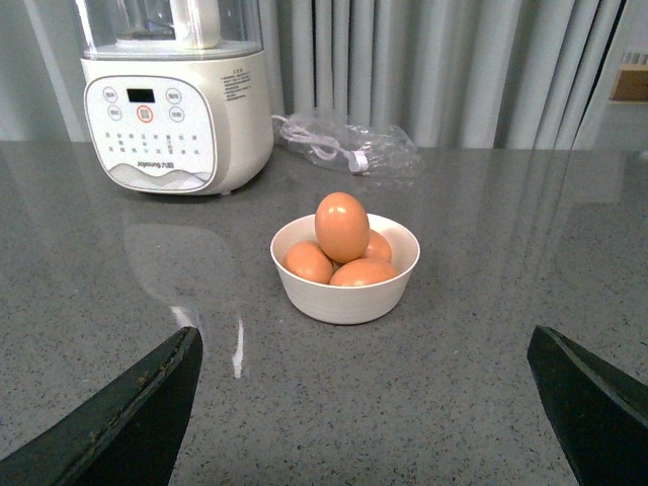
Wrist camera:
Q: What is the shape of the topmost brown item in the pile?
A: It is oval.
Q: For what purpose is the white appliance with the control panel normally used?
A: It is a kitchen appliance normally used for preparing food or drinks.
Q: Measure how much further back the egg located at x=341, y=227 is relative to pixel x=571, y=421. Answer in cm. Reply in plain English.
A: Subtracting the depth of pixel x=571, y=421 from that of the egg located at x=341, y=227 gives 21.6 centimeters.
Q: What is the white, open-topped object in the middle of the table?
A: It is a bowl.
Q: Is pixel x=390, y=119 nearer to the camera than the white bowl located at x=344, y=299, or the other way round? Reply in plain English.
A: Of the white bowl located at x=344, y=299 and pixel x=390, y=119, the camera is closer to the white bowl located at x=344, y=299.
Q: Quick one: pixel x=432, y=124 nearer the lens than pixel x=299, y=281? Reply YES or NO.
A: NO
